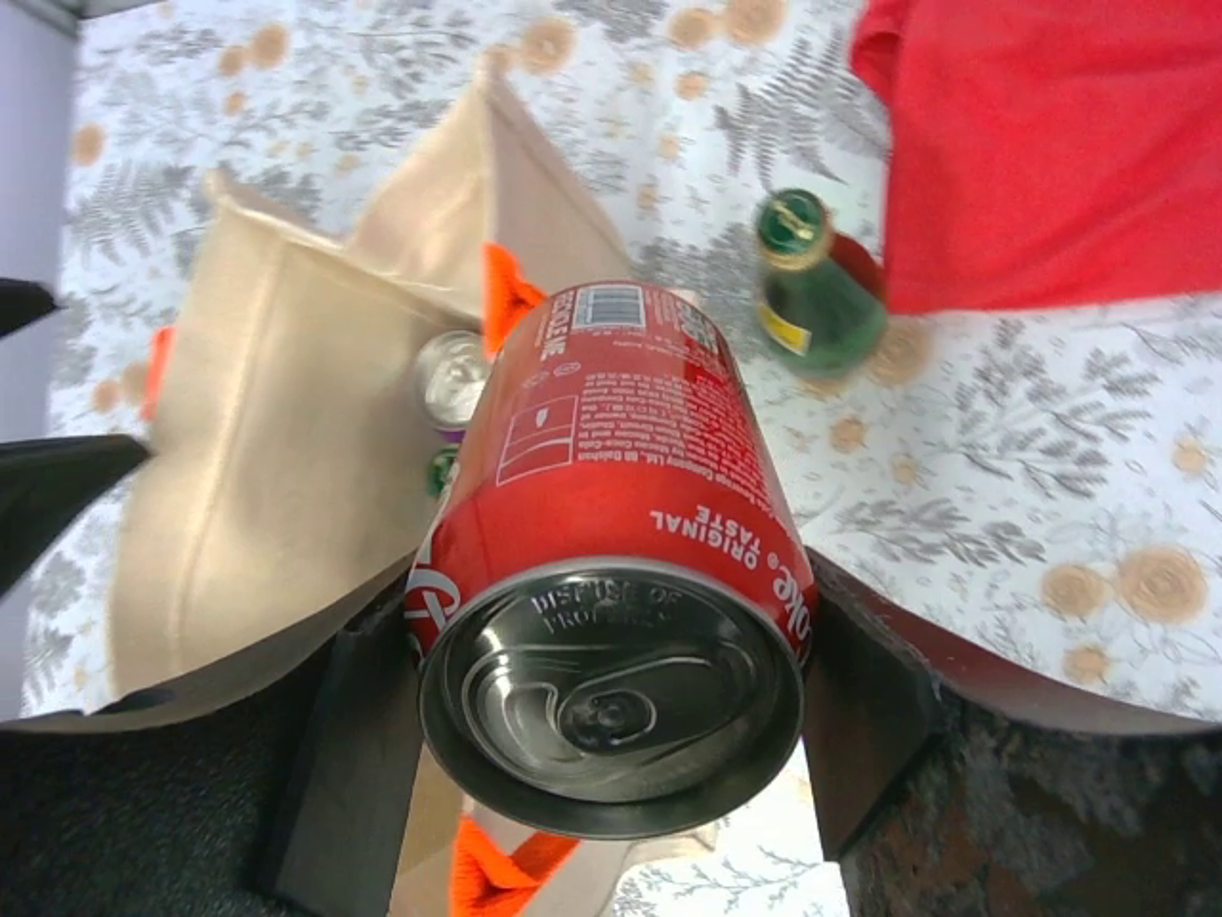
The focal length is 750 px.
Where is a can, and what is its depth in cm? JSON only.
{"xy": [613, 583], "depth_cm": 9.5}
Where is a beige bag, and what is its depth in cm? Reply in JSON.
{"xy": [277, 495], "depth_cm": 33.9}
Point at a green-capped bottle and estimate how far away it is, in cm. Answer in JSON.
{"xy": [825, 323], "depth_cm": 33.6}
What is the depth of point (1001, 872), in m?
0.067
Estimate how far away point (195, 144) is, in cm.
63.9
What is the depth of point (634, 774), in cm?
11.6
